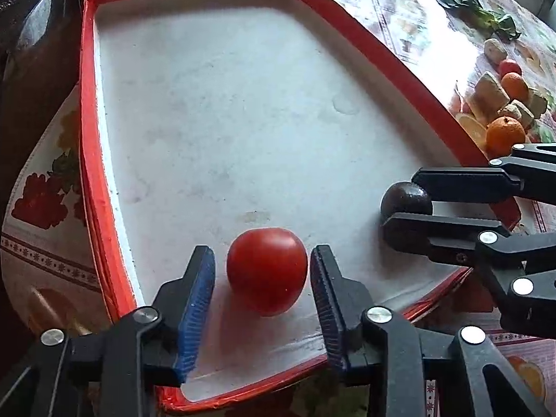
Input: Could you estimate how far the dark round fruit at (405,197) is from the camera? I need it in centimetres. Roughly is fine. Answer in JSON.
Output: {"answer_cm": 14}
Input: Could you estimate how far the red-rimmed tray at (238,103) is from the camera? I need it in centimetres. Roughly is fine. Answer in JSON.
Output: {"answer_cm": 20}
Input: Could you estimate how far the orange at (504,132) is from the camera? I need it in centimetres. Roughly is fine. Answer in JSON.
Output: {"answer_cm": 20}
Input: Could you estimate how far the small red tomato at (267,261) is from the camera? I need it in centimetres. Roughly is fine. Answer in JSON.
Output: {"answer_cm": 11}
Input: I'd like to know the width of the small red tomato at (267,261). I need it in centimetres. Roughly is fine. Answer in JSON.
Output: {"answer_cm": 3}
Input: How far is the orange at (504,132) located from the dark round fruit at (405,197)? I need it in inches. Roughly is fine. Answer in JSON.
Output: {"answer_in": 5}
